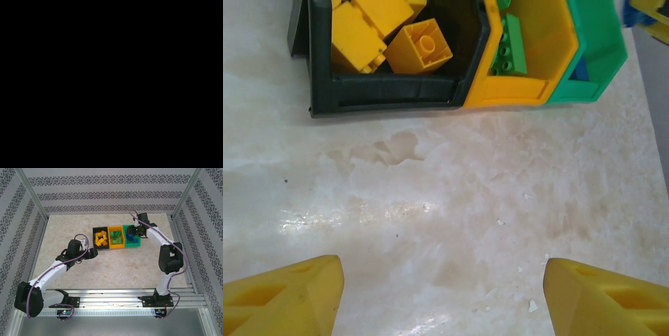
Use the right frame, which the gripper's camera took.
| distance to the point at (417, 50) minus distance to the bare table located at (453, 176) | -52 millimeters |
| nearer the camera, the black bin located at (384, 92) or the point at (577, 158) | The black bin located at (384, 92) |
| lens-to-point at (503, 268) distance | 273 millimeters |
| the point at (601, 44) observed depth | 347 millimeters |
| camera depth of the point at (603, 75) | 352 millimeters |
